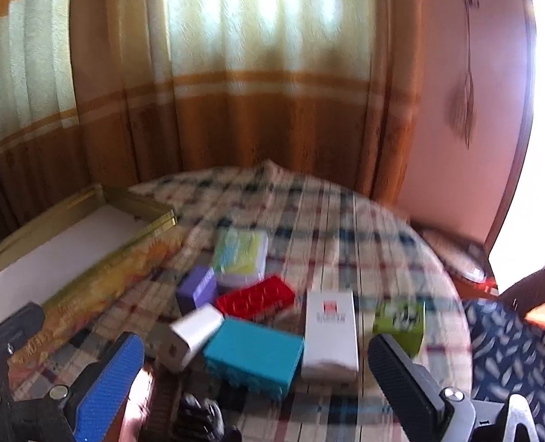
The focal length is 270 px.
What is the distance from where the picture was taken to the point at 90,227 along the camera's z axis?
341 mm

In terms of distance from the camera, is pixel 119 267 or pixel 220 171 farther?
pixel 220 171

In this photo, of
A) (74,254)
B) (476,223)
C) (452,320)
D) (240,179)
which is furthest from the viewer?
(476,223)

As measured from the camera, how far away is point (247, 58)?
598 mm

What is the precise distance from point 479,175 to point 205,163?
0.891 meters

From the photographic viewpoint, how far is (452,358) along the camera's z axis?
0.573 feet

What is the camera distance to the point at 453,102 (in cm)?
62.9

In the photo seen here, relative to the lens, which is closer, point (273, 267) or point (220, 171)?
point (273, 267)

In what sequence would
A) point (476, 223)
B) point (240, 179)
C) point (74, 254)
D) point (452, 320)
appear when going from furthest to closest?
point (476, 223) → point (240, 179) → point (74, 254) → point (452, 320)

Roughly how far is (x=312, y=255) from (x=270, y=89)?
507 millimetres

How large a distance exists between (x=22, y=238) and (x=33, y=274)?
0.067 m

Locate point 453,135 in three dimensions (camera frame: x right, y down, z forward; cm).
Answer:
(55.8, -28.3, 67.6)

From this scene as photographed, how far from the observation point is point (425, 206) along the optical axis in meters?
0.811

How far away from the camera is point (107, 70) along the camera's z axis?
1.957 ft

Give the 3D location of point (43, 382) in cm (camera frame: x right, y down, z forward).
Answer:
(-20.4, 13.6, 14.4)

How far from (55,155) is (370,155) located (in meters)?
1.108

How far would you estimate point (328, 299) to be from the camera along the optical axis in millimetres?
219

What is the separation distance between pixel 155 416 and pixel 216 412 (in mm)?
58

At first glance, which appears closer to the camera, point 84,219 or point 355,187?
point 84,219

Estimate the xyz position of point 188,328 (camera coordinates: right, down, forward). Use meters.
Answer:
(-0.056, 0.071, 0.165)

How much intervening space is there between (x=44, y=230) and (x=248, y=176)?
0.352 metres

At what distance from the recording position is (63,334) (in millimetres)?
180

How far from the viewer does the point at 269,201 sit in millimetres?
412
